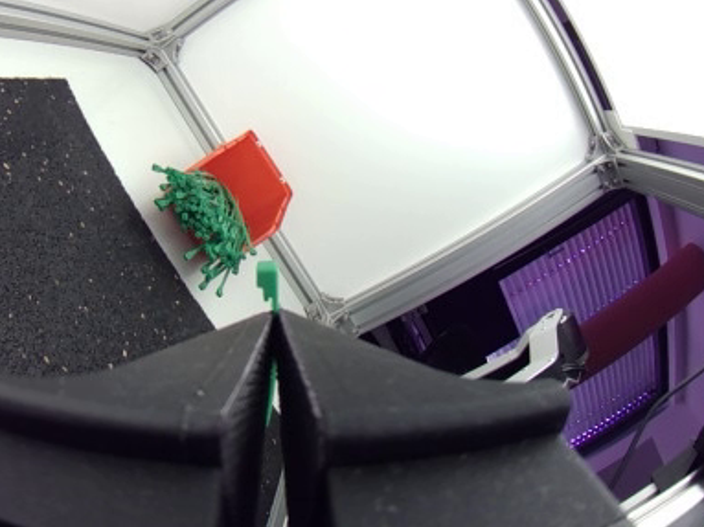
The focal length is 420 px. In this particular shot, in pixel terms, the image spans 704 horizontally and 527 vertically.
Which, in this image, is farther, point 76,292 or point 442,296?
point 442,296

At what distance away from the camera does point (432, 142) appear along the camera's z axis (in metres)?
0.813

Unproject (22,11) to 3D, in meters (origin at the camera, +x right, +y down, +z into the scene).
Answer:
(-0.401, -0.310, 0.326)

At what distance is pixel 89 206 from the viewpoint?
38.1cm

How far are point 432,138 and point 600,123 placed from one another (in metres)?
0.394

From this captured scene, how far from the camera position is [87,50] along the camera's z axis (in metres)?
0.505

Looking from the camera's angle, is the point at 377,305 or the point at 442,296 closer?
the point at 377,305

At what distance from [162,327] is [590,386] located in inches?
135.04

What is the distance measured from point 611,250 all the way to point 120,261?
3058 mm

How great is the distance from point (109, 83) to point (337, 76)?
43.6 centimetres

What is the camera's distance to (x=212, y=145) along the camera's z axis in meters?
0.788

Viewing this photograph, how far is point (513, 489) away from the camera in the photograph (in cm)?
3.7

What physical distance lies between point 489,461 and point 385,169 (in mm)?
822

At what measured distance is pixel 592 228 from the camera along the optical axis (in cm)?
254.2

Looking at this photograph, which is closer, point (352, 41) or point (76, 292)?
point (76, 292)

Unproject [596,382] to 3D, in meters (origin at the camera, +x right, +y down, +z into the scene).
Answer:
(2.016, 1.009, 2.887)

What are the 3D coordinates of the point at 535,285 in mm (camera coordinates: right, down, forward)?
(1275, 180, 2692)

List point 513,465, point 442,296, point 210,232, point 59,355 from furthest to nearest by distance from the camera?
point 442,296
point 210,232
point 59,355
point 513,465

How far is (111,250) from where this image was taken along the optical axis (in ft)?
1.284

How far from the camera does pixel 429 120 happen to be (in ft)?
2.615

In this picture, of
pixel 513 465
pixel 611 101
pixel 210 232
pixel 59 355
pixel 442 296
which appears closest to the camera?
pixel 513 465

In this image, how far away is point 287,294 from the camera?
849 millimetres

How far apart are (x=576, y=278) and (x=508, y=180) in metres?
2.243
